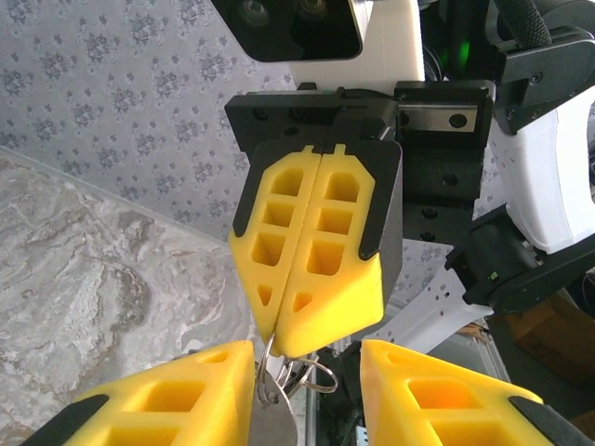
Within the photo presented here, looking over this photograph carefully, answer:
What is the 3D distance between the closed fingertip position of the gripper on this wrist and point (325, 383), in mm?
583

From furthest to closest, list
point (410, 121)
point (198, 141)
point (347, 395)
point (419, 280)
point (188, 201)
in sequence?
1. point (419, 280)
2. point (188, 201)
3. point (198, 141)
4. point (347, 395)
5. point (410, 121)

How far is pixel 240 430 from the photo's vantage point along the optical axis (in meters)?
0.077

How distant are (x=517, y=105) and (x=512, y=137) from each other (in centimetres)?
5.7

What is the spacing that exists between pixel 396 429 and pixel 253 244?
0.234ft

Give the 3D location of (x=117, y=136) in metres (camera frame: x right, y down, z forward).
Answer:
(-0.345, -0.164, 0.678)

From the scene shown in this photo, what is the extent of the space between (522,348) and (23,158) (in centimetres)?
268.4

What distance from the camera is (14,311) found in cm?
46.5

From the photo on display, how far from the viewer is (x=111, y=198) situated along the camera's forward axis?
2.287 ft

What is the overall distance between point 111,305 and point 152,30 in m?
0.428

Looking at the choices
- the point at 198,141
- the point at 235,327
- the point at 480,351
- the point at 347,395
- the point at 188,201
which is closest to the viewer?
the point at 347,395

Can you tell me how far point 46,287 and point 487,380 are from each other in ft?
1.940

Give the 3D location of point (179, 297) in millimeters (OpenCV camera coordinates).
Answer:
(-203, 123, 605)

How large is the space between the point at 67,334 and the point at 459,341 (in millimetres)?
870

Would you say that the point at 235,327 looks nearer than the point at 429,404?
No

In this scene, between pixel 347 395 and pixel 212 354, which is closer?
pixel 212 354

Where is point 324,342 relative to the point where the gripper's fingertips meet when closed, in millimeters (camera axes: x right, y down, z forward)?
(6, 2, 21)

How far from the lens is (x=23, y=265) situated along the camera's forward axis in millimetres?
511

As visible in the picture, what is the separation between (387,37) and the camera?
4.92 inches

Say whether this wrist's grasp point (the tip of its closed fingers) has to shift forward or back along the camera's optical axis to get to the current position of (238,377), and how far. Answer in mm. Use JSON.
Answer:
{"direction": "back", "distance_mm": 17}

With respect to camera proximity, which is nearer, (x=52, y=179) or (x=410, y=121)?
(x=410, y=121)

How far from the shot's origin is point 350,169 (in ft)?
0.385

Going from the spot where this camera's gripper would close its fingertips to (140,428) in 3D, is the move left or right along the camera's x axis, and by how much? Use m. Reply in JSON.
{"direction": "left", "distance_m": 0.028}

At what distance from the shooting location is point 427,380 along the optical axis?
0.071 meters

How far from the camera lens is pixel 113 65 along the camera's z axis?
600 mm

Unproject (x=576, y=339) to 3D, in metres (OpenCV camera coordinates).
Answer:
(1.635, 0.690, 2.145)

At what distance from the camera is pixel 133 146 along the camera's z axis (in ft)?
2.263
